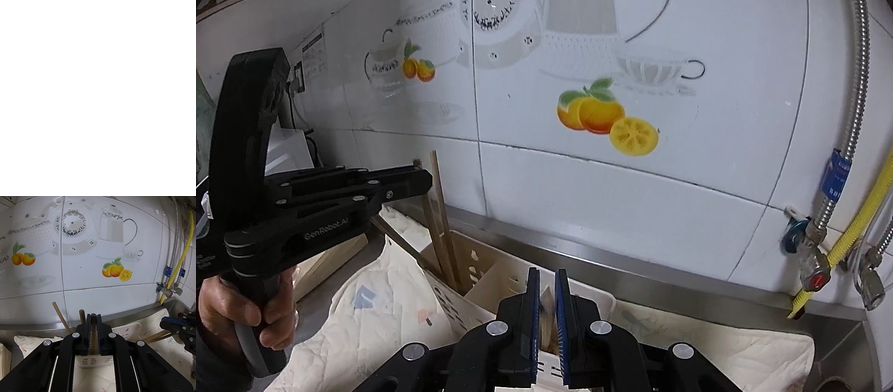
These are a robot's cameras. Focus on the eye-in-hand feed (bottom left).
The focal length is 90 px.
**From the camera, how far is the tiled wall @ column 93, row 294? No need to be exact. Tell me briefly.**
Looks like 26 cm.

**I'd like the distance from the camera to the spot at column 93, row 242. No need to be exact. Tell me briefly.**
Somewhere near 19 cm.

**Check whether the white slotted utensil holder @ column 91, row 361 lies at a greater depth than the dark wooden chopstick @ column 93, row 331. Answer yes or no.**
Yes

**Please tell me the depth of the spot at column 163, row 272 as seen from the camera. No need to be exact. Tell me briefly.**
It's roughly 32 cm from the lens.

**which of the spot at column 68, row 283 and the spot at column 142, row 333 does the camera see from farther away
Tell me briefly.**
My answer is the spot at column 142, row 333.

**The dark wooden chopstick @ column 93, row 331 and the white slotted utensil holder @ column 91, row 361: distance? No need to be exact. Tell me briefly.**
About 14 cm.

